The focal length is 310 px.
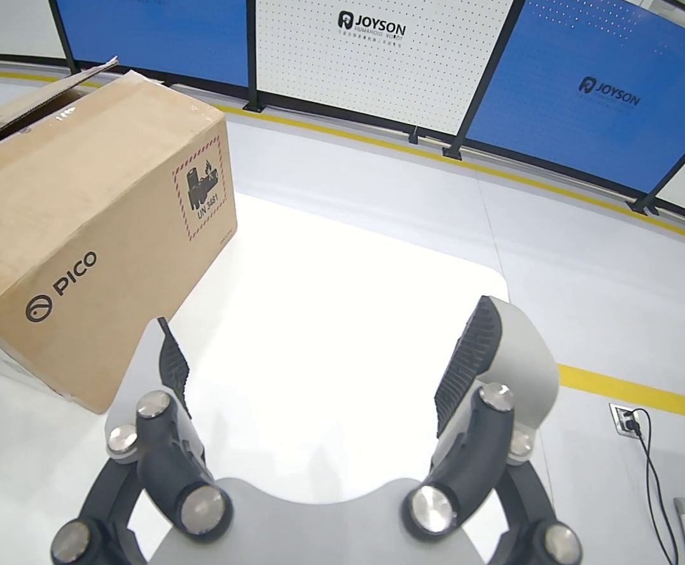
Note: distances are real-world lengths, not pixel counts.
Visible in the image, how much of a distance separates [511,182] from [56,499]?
2.536 m

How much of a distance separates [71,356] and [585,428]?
143.9 centimetres

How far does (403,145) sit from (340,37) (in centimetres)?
79.6

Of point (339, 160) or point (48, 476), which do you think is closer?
point (48, 476)

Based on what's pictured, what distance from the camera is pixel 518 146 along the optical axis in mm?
2217

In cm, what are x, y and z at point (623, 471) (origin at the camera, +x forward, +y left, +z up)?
(98.6, -94.2, -63.3)

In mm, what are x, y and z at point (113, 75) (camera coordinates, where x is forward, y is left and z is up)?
(2160, 1713, 1545)

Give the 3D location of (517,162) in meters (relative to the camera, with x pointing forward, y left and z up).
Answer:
(2.341, -1.315, 0.890)

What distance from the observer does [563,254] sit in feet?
5.647

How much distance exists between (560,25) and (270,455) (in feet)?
8.287

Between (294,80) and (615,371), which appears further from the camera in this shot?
(294,80)

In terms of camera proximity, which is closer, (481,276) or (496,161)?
(481,276)

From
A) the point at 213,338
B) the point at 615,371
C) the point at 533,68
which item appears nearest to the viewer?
the point at 213,338

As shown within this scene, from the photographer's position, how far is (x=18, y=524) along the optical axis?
0.707ft

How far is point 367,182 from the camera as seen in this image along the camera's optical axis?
72.75 inches

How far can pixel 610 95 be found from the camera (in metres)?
1.886

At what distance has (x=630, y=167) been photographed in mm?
2169

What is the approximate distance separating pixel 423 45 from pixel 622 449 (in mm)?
2259

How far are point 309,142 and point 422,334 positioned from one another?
193.3 centimetres

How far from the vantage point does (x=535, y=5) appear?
5.399ft

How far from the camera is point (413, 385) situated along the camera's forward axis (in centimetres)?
35.7

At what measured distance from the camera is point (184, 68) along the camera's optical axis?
212.0 centimetres

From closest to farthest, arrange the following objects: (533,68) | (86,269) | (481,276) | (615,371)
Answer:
(86,269) → (481,276) → (615,371) → (533,68)
